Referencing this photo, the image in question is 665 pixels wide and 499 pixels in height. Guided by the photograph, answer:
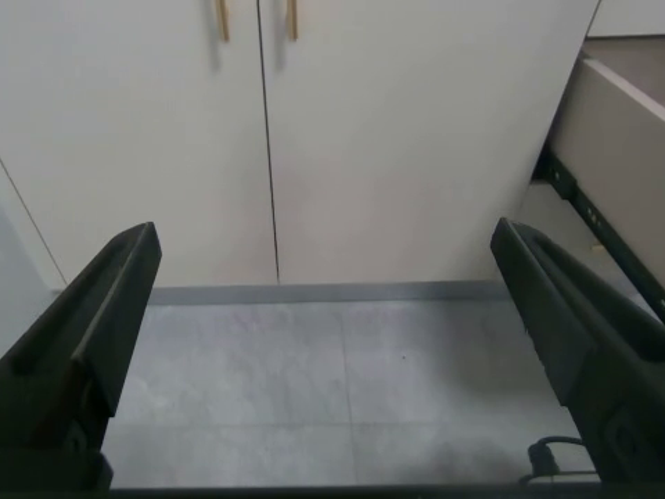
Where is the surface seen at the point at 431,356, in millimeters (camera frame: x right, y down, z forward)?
(197, 216, 922)

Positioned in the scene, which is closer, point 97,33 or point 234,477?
point 97,33

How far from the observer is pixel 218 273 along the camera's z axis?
861 mm

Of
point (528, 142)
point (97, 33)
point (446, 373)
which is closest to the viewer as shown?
point (97, 33)

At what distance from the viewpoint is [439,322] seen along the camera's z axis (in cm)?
98.8

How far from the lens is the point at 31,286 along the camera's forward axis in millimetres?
780

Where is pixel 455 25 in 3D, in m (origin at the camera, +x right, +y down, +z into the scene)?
(0.154, -0.283, 0.584)

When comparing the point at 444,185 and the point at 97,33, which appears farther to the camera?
the point at 444,185

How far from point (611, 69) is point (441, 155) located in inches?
9.75

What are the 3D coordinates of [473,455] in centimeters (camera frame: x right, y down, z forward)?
(23.8, 35.0, 77.9)

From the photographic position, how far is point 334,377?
0.883 metres

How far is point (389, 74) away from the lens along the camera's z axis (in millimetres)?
619

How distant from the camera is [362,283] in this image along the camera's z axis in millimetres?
991

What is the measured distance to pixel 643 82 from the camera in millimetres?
666

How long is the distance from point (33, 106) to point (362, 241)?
0.561 meters

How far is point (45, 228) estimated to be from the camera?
74.2 cm

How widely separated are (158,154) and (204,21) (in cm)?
21.2

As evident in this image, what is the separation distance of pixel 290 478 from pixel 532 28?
0.747 metres

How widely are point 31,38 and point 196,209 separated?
12.94 inches

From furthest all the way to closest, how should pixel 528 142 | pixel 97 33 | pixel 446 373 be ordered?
1. pixel 446 373
2. pixel 528 142
3. pixel 97 33

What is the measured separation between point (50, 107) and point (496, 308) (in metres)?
0.922

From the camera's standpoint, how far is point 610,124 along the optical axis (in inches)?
23.50

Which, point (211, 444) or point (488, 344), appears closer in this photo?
point (211, 444)
